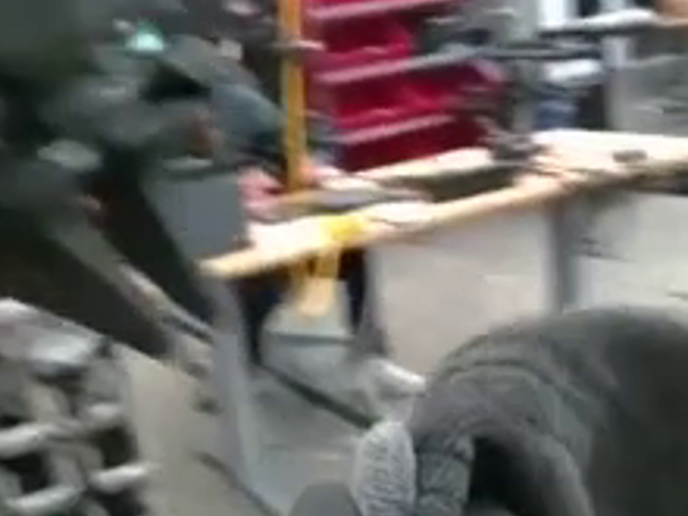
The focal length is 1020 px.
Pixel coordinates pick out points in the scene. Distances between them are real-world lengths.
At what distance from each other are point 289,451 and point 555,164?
121.3 cm

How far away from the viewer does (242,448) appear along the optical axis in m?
2.95

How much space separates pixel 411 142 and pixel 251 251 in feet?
11.30

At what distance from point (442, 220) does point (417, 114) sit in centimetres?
330.0

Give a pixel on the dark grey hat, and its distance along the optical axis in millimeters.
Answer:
(420, 489), 95 millimeters

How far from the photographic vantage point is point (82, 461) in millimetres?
2403

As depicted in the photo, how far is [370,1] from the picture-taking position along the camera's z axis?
5824 mm

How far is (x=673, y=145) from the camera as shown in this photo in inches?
121.77

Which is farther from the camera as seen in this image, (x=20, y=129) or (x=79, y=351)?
(x=79, y=351)

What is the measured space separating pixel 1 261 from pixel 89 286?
0.03m

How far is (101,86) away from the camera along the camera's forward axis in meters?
0.38

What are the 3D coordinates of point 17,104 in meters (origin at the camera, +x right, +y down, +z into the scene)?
(-0.114, -0.053, 0.352)

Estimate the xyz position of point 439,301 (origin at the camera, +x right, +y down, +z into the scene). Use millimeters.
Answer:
(391, 191, 4240)

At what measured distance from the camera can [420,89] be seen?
5927 mm

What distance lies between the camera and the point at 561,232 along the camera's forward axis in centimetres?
325.7

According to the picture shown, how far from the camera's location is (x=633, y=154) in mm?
3055
